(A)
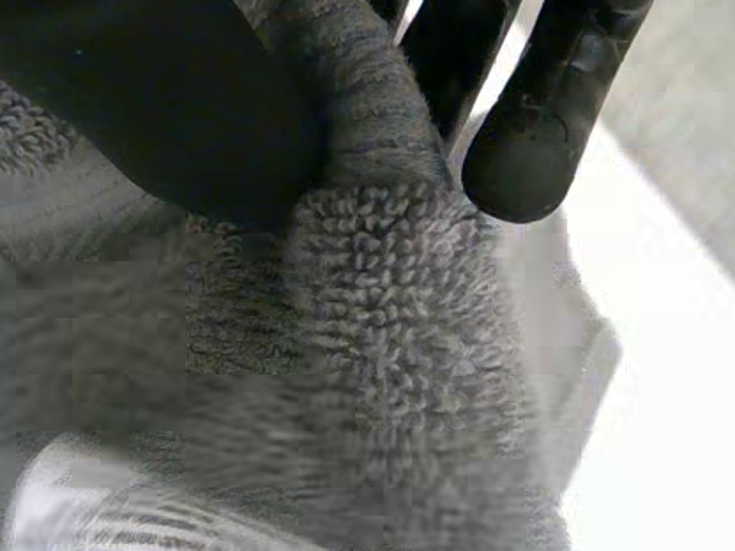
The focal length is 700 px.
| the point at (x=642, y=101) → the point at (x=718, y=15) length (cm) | 8 |
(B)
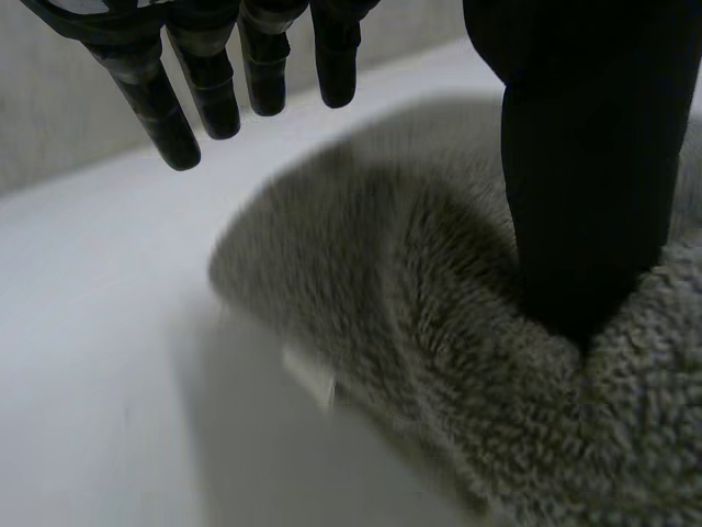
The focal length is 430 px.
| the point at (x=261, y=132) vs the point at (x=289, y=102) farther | point at (x=289, y=102) |
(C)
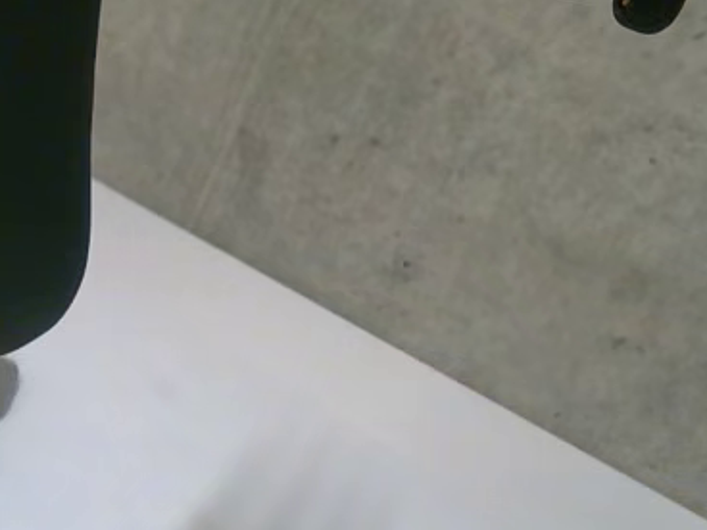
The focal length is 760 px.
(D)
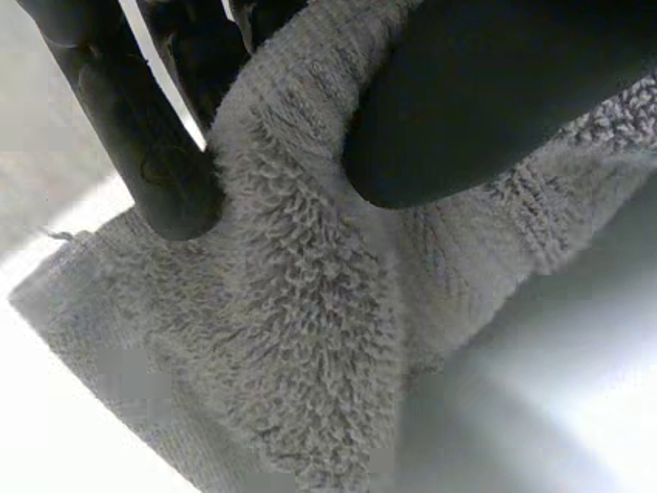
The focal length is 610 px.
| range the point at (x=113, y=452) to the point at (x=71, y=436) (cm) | 4 |
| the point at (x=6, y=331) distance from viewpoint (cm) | 48 |
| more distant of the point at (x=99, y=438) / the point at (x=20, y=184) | point at (x=20, y=184) |
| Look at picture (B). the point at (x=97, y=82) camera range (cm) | 55 |
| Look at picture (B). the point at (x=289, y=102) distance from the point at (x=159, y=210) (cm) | 30 |
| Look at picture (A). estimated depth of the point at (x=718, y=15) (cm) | 51 |
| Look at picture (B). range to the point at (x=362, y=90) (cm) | 64 |
